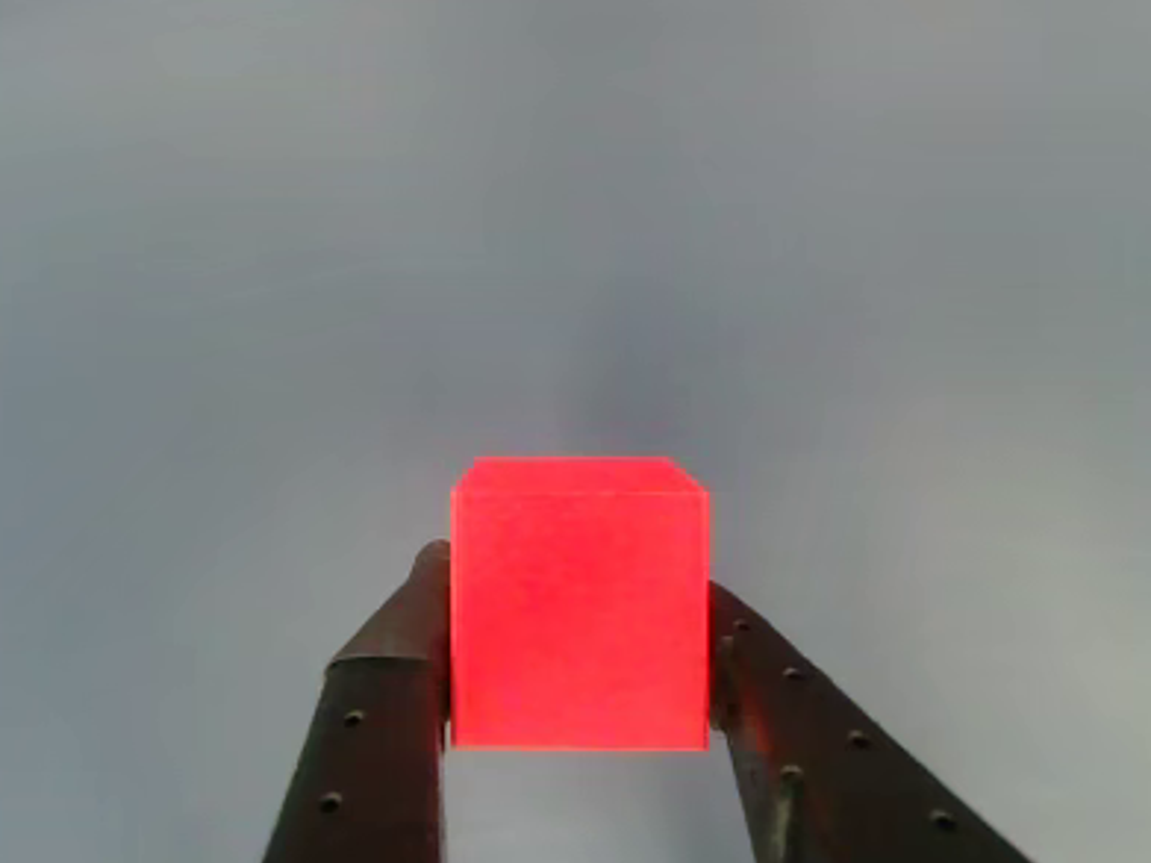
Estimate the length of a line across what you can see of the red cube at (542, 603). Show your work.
True size ≈ 3.8 cm
Endpoints: (448, 603), (707, 603)
Size in pixels = 707 − 448 = 259 px
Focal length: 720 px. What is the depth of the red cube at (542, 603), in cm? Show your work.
Depth = focal length × true size / size in pixels = 720 × 3.8 / 259 = 10.6 cm
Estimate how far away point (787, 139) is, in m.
0.19
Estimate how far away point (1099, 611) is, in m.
0.19
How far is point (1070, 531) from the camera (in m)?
0.19
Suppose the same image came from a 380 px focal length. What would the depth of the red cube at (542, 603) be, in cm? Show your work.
Depth = focal length × true size / size in pixels = 380 × 3.8 / 259 = 5.6 cm
